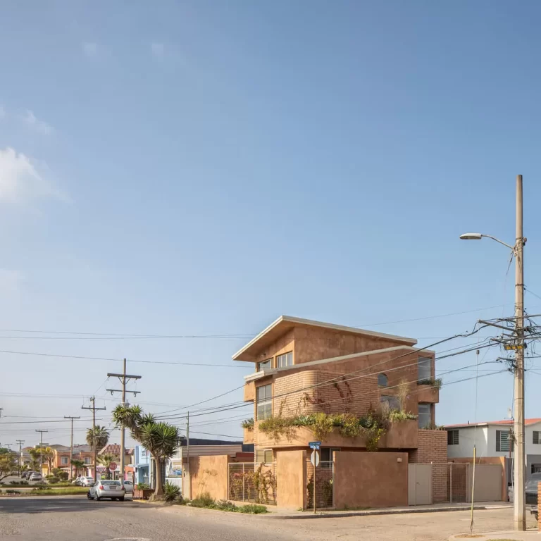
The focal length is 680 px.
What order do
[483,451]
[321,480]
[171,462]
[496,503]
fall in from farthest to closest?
[171,462] > [483,451] > [496,503] > [321,480]

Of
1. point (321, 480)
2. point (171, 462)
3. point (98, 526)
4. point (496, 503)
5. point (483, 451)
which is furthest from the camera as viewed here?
point (171, 462)

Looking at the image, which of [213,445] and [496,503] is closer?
[496,503]

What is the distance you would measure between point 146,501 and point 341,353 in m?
15.4

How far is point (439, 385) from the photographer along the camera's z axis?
131 feet

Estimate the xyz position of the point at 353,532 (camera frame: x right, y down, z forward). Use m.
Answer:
(2.66, 8.43, 21.88)

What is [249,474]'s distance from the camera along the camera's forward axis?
35.6 meters

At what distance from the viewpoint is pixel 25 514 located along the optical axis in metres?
30.0

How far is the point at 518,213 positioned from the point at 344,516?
14.6 m

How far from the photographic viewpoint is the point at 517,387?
2139 cm

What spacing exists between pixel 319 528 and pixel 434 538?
447 centimetres

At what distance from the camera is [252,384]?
137ft

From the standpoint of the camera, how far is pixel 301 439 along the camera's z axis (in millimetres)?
33500

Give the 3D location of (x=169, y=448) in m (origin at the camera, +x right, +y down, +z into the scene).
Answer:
(-6.57, 11.56, 44.25)

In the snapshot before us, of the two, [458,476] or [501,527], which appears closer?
[501,527]

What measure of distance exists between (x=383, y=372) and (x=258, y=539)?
20872 millimetres

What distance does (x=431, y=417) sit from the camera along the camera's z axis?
4025 centimetres

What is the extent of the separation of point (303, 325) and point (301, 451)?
947cm

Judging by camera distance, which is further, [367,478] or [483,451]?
[483,451]

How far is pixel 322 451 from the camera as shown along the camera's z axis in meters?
34.3

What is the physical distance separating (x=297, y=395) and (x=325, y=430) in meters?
3.01

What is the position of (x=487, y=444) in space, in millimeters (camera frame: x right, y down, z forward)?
(14688, 11784, 46031)

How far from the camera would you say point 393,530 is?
2248 cm
